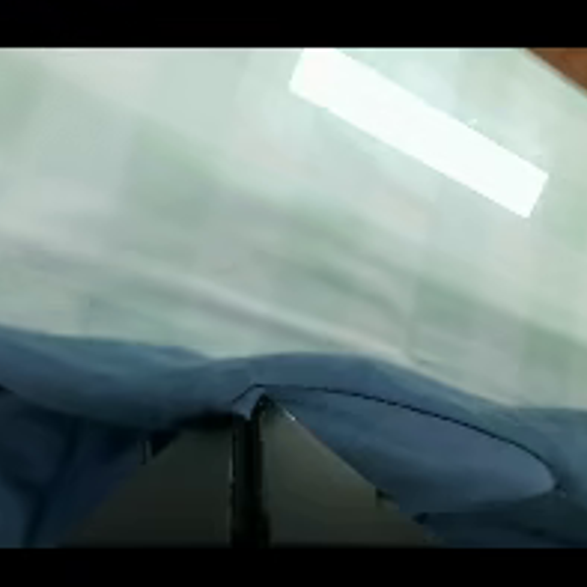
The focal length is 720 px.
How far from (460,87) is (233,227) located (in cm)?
16.3

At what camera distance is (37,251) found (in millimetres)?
263

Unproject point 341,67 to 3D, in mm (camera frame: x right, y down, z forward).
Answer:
(23, -109, 349)

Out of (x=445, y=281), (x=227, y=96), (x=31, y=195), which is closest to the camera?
(x=31, y=195)

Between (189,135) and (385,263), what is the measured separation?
0.114m

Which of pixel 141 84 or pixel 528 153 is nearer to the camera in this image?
pixel 141 84

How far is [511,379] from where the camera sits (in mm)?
386

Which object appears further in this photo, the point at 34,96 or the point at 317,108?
the point at 317,108

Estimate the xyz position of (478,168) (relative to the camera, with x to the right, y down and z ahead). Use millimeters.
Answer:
(99, -67, 391)

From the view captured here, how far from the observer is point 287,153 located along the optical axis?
0.327 m

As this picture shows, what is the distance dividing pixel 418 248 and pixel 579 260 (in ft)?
0.401

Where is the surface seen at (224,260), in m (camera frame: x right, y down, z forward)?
(-0.029, -0.014, 0.304)

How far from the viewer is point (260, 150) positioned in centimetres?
32.0

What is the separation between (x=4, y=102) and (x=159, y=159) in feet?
0.205

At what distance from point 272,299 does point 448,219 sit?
11.5 centimetres

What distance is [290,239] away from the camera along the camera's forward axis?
0.323 meters

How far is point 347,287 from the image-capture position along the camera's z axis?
1.104 feet

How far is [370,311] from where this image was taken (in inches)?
13.48

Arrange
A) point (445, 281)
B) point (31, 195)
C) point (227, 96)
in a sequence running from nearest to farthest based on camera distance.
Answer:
point (31, 195) < point (227, 96) < point (445, 281)

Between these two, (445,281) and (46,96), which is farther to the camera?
(445,281)

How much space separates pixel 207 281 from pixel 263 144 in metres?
0.069

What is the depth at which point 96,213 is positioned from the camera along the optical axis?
277 mm

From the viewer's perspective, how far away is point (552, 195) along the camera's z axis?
42.0cm
